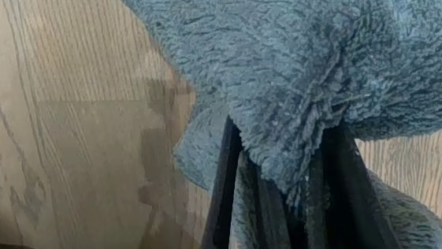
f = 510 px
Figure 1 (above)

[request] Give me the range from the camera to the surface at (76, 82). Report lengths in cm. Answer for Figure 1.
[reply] 48.9 centimeters
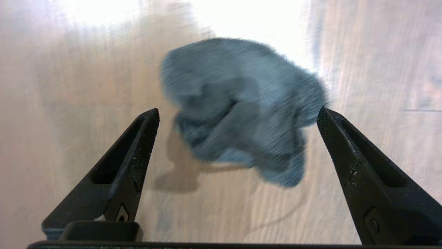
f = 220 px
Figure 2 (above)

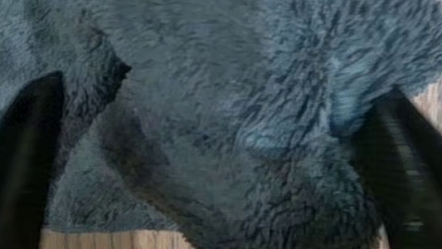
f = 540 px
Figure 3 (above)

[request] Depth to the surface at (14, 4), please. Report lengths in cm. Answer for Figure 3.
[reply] 13.8 centimeters
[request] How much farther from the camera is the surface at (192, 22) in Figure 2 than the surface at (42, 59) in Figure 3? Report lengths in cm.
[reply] 7.6 centimeters
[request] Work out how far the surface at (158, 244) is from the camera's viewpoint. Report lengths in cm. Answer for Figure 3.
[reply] 20.5 centimeters
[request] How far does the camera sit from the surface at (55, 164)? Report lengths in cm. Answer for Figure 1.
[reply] 52.3 centimeters
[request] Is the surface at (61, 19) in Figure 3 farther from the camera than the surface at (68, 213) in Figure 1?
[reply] no
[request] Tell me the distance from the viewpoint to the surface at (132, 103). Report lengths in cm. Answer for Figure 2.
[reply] 23.7 centimeters
